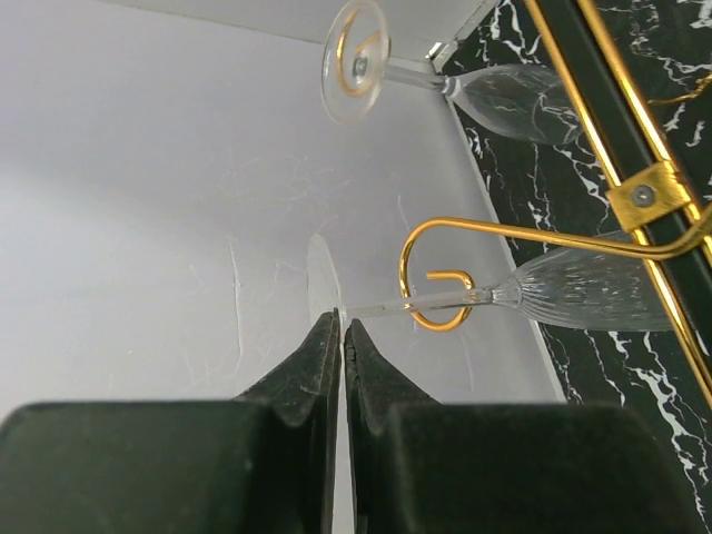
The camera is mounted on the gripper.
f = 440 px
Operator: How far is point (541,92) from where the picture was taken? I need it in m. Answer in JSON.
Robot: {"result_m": 0.327}
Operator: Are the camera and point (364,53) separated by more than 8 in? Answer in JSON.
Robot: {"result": true}
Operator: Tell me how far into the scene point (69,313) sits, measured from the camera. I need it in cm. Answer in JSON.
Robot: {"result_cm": 32.5}
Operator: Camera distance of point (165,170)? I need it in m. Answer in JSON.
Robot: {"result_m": 0.395}
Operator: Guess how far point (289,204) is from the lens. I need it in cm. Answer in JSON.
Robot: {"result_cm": 44.3}
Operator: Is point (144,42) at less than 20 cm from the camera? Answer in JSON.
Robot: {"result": false}
